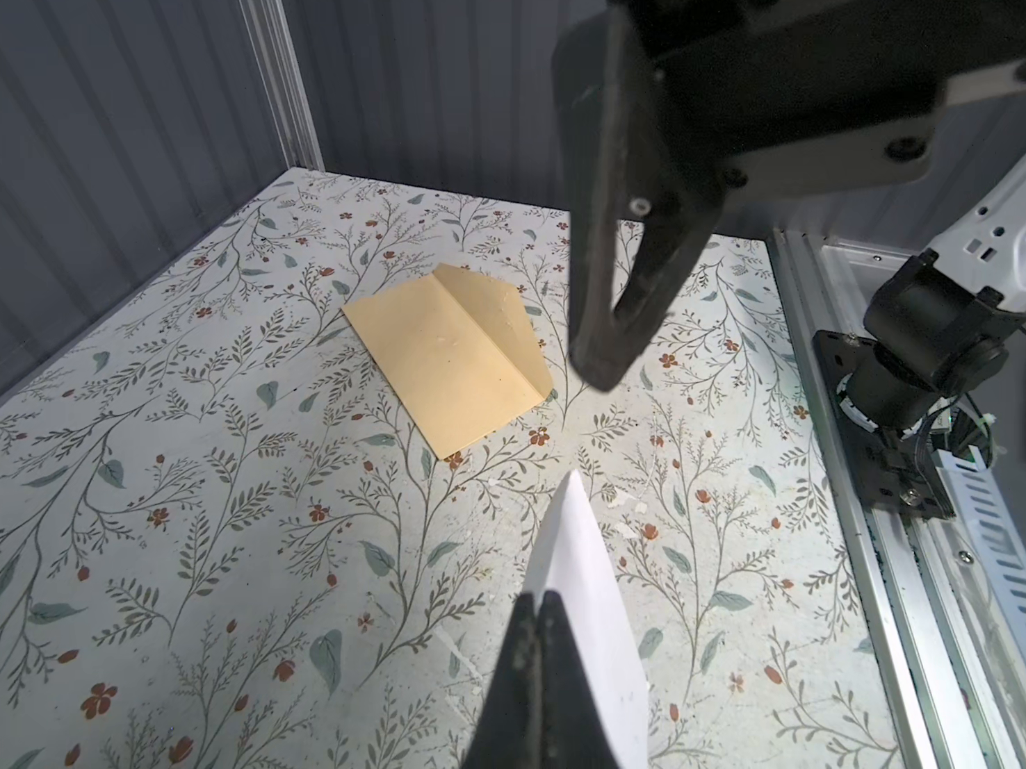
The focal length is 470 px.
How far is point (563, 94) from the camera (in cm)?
11.2
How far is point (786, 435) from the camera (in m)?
0.43
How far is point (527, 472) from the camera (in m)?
0.39
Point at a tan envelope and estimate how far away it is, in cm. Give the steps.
Pixel: (446, 361)
Opposite edges: (390, 385), (525, 310)
Size in pixels = sqrt((525 - 390)^2 + (385 - 310)^2) = 154 px
Actual size ≈ 14.9 cm
Depth = focal length * actual size / size in pixels = 470 * 14.9 / 154 = 45.5 cm
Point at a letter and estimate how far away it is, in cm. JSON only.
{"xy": [580, 585], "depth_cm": 11.2}
